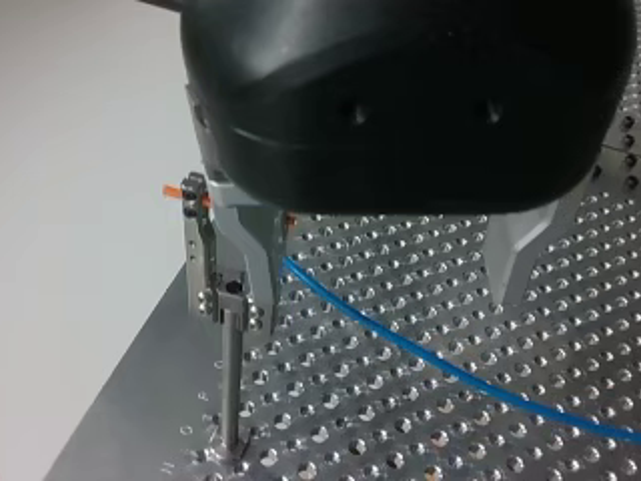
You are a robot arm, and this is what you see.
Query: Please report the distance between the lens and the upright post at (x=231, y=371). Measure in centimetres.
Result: ~24.7 cm
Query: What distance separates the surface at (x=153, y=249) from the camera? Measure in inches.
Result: ~17.1 in
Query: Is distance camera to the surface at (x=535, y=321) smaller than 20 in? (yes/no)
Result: yes
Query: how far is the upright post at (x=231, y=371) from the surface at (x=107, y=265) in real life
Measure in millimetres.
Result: ~209 mm
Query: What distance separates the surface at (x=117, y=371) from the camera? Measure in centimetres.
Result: ~32.3 cm
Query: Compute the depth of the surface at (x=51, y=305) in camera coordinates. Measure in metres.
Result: ~0.395 m
